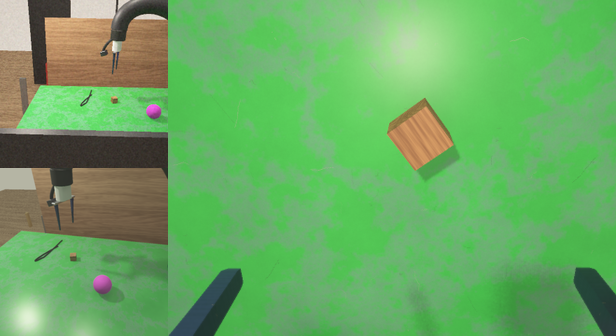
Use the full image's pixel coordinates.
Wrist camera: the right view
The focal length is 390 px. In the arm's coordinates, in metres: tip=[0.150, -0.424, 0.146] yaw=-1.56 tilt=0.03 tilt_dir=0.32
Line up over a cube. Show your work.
Cube: at (419, 134)
Going straight down, the gripper lands at: (410, 123)
Offset right in the picture ≈ 0.005 m
Offset up in the picture ≈ -0.006 m
Picture right, in the arm's axes = (cos(yaw), sin(yaw)) = (cos(-1.56), sin(-1.56)) = (0.011, -1.000)
Picture up, in the arm's axes = (-sin(yaw), cos(yaw)) = (1.000, 0.011)
Move = offset right × picture right + offset up × picture up = 0.005 × (0.011, -1.000) + (-0.006) × (1.000, 0.011) = (-0.006, -0.005) m
New position = tip + move = (0.150, -0.424) + (-0.006, -0.005) = (0.144, -0.429) m
Length of the move = √((-0.006)² + (-0.005)²) = 0.008 m
Lined up before the move (within 0.02 m)? 0.008 < 0.02, so yes
